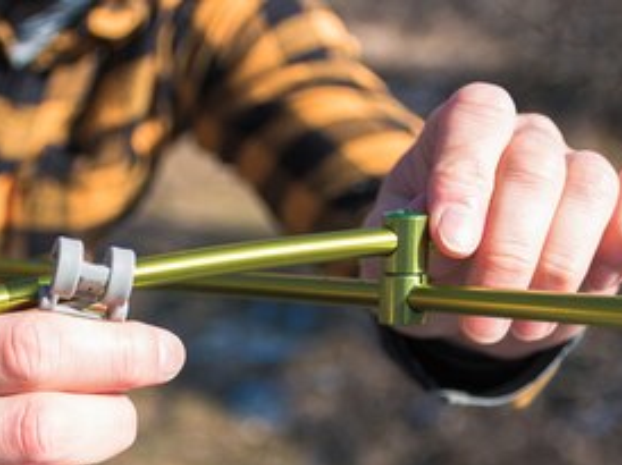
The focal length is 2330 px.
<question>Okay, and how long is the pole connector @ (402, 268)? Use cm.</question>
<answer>3.7</answer>
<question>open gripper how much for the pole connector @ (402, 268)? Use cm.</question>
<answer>1.3</answer>
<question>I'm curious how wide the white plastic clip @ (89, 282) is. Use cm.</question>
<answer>2.4</answer>
